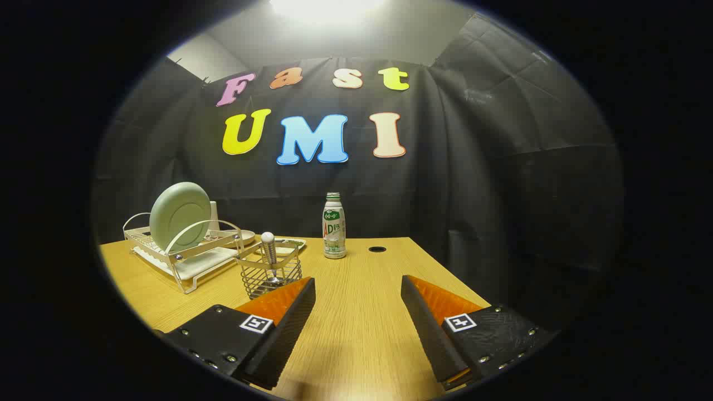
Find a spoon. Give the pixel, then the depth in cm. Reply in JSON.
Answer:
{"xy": [268, 248], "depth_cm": 20.0}

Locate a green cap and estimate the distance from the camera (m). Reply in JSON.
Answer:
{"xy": [333, 195], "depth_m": 0.473}

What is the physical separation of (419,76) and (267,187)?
117.6 cm

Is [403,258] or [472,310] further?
[403,258]

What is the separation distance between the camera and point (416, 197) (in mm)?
868

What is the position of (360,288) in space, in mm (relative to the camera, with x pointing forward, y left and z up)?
(301, 3, -168)

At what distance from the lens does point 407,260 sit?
0.454 m

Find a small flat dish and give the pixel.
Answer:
(291, 244)

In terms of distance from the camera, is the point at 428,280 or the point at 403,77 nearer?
the point at 428,280

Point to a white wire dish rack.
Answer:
(186, 259)

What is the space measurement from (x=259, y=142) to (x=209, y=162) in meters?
0.363

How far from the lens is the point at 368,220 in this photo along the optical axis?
0.862 metres

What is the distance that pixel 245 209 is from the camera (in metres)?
0.788

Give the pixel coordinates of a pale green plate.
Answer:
[179, 216]

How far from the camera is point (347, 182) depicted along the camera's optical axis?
85.3 cm

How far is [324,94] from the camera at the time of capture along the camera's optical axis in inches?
32.50

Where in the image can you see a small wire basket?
(272,275)

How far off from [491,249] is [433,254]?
326mm

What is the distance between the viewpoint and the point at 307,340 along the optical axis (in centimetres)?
14.8

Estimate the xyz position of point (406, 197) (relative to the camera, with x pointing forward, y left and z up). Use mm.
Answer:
(865, -216, 55)

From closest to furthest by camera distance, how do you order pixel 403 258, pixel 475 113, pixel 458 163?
pixel 403 258 < pixel 475 113 < pixel 458 163

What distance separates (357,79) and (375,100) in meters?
0.220

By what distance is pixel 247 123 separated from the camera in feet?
2.583
